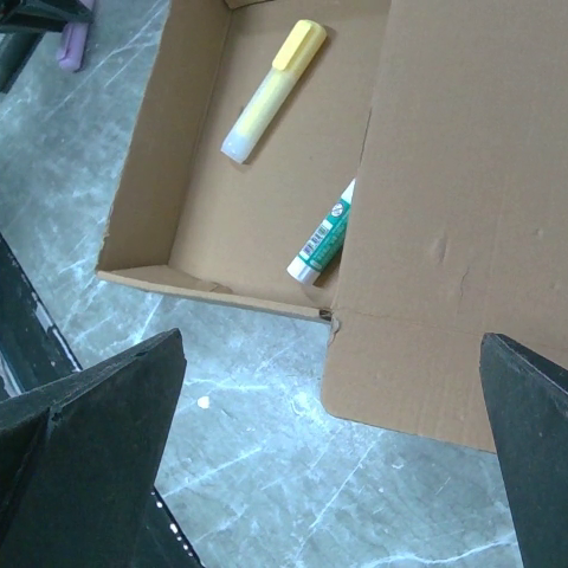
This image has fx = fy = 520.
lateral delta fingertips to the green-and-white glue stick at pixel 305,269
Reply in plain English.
Centering the tool tip on the green-and-white glue stick at pixel 305,269 calls for a sideways translation of 2.4 cm left.
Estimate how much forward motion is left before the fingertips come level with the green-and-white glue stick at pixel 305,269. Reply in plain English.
The approach-axis offset between the TCP and the green-and-white glue stick at pixel 305,269 is 13.8 cm.
